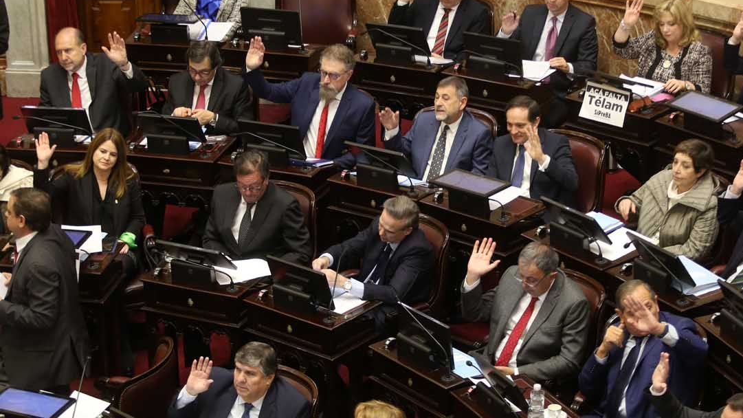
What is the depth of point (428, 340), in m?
10.70
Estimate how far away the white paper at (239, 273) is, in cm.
1228.9
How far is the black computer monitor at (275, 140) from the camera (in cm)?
1393.0
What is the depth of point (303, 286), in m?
11.38
